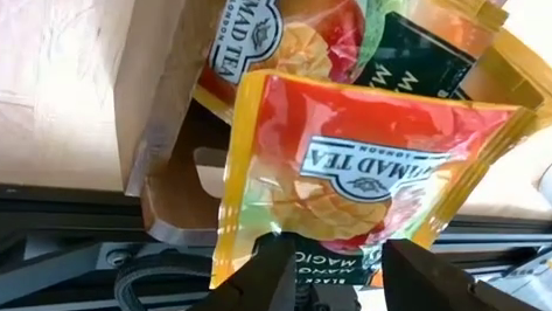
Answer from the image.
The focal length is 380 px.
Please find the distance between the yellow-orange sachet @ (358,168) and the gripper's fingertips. 2.7 centimetres
